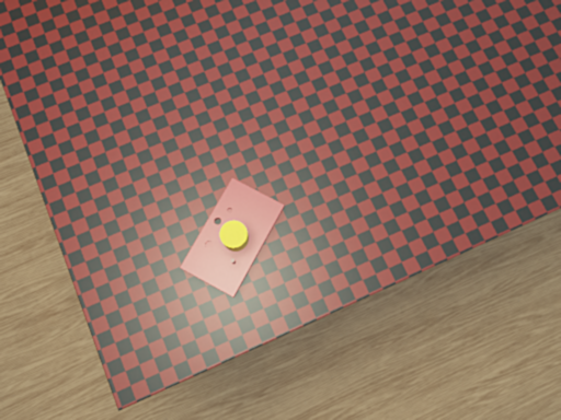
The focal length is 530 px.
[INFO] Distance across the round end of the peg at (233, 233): 1.5 in
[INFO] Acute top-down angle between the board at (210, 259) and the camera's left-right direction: 62 degrees
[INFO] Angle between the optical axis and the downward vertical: 13 degrees
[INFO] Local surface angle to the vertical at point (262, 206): 90 degrees
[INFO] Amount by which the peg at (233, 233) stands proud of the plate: 1.5 in
